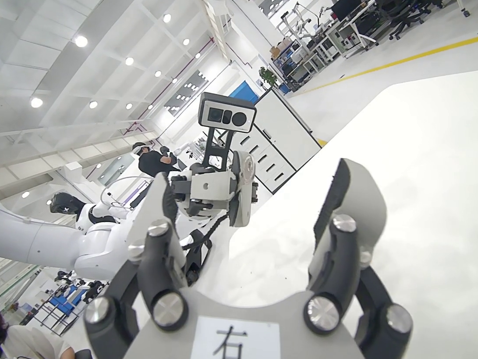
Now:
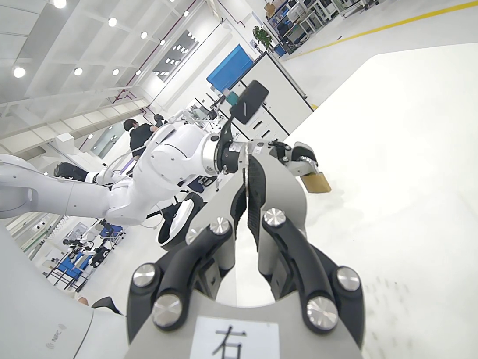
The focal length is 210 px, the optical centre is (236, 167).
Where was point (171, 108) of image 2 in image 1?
[178, 140]
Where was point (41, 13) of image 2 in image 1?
[63, 50]
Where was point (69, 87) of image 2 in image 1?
[83, 119]
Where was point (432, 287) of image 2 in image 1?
out of view
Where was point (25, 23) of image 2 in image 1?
[45, 58]
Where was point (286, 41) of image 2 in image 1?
[290, 80]
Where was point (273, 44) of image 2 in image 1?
[278, 83]
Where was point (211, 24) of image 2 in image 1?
[220, 65]
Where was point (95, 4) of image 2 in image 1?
[114, 44]
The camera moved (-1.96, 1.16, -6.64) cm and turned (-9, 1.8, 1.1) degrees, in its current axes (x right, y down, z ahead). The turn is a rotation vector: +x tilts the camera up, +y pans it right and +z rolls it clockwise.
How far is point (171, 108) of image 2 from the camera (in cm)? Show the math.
Match in image 1: (178, 140)
Lens distortion: small
With the camera's turn undone = (178, 140) rotated by (9, -1.8, -1.1) degrees = (168, 106)
Parallax in x = 168 - 171 = -3 px, too small to triangulate
Depth ≈ 586.6 cm
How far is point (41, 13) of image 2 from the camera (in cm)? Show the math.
Match in image 1: (63, 50)
Lens distortion: too large to triangulate
Depth ≈ 267.6 cm
